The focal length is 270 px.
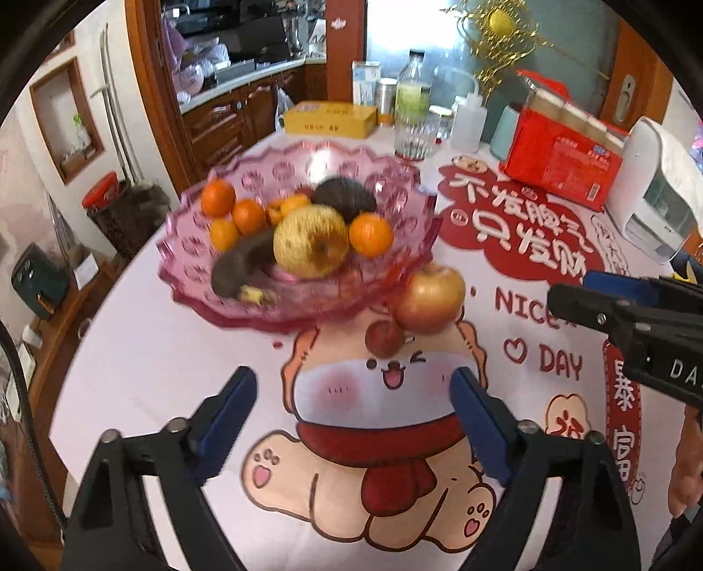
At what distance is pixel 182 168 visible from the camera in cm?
89.5

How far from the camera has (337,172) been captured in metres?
0.318

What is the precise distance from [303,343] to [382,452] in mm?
114

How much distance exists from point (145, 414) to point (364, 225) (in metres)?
0.274

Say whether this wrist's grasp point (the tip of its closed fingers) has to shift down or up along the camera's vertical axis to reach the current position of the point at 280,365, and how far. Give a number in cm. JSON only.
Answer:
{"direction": "down", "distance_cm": 2.3}

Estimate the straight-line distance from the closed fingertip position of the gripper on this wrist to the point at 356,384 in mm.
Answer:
91

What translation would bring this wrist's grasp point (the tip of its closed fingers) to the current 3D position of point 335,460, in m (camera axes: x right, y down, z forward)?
(-0.011, 0.089, 0.048)

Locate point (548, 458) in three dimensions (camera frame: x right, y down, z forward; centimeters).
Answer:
(5.5, 4.5, 5.0)

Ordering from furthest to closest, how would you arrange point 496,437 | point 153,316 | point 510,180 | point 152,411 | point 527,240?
1. point 510,180
2. point 527,240
3. point 153,316
4. point 152,411
5. point 496,437

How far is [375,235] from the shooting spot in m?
0.229

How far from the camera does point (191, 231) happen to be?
0.247 meters

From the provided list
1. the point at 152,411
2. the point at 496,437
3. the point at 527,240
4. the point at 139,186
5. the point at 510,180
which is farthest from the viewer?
the point at 139,186

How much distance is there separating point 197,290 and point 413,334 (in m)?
0.191

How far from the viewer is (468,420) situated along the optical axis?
87 mm

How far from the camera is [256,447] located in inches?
7.13

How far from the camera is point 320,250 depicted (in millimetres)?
230

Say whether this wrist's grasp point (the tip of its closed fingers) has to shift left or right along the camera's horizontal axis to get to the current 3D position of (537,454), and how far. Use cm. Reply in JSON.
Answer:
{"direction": "right", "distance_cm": 5.2}

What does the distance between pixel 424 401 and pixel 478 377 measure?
0.056 meters

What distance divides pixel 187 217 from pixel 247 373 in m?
0.237

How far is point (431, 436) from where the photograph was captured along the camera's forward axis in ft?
0.617

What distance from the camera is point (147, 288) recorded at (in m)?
0.265

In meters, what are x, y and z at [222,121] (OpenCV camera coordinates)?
(-0.664, -0.920, 1.070)

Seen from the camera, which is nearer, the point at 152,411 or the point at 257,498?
the point at 257,498

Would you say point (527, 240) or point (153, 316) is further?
point (527, 240)

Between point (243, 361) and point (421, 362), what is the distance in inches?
6.16

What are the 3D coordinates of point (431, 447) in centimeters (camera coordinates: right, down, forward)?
(6.4, 11.8, 18.3)

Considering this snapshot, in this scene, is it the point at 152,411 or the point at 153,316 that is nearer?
the point at 152,411
